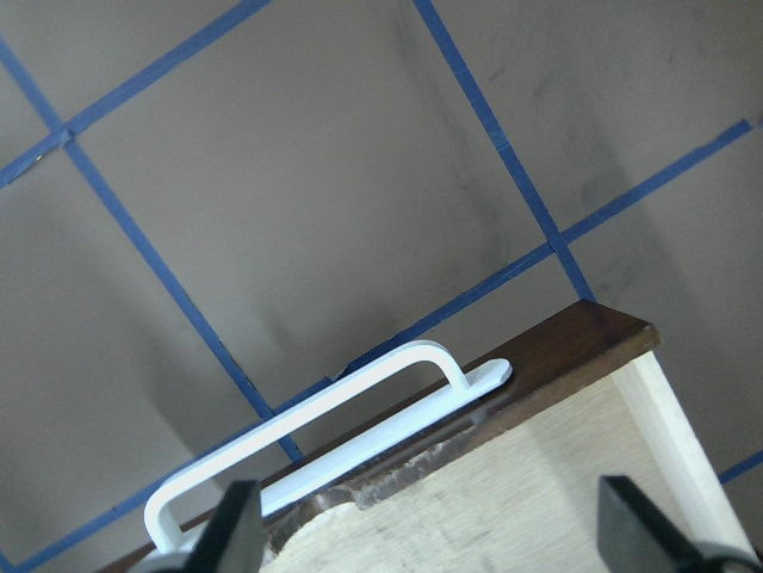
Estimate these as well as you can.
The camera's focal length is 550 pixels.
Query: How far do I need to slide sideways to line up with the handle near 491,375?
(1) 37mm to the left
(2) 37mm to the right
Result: 2
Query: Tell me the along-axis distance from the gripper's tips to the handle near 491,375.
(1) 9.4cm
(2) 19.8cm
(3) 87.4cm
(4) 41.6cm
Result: 1
